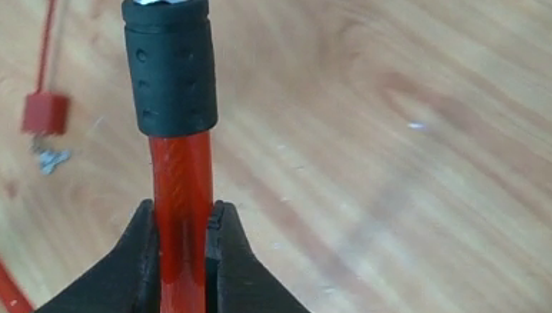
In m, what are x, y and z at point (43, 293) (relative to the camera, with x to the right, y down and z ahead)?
(-0.174, 0.103, 0.449)

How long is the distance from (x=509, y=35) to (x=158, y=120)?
0.778 ft

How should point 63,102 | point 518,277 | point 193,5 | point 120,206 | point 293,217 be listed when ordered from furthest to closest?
point 63,102 > point 120,206 > point 293,217 > point 518,277 > point 193,5

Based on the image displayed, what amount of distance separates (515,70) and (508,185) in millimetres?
54

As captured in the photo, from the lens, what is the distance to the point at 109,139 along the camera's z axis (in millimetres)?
434

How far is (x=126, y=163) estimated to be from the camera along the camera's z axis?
1.384 ft

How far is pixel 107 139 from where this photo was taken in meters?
0.434

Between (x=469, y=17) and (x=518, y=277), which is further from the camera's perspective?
(x=469, y=17)

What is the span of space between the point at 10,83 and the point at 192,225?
1.428 ft

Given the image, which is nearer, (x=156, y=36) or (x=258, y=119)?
(x=156, y=36)

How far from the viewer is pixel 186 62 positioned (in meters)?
0.110

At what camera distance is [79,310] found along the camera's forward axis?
0.081m

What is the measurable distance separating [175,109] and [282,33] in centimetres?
26.5

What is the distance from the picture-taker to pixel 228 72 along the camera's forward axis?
387 mm

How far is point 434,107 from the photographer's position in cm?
31.8

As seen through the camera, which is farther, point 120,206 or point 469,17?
point 120,206

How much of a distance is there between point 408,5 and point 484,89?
6.2 centimetres

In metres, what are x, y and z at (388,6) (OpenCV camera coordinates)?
(0.060, -0.081, 0.337)

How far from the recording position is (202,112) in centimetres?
11.6

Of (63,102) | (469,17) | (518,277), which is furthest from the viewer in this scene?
(63,102)

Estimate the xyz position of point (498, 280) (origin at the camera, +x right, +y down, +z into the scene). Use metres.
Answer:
(0.101, 0.057, 0.293)

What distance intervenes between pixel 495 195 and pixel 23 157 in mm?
357

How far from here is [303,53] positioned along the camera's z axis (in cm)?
36.0
